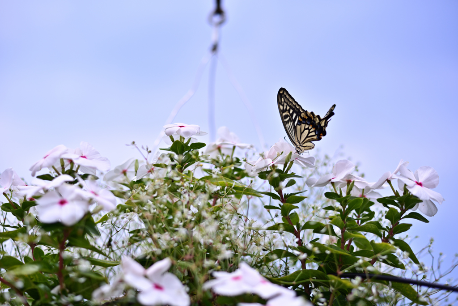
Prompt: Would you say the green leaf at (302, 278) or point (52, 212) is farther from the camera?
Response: I'd go with the green leaf at (302, 278).

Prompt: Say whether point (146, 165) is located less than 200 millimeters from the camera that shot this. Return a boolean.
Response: false

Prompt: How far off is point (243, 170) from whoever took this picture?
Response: I'd say 549 millimeters.

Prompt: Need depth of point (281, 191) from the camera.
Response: Roughly 480 millimeters from the viewpoint.

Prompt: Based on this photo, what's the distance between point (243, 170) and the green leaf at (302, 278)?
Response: 165 millimeters

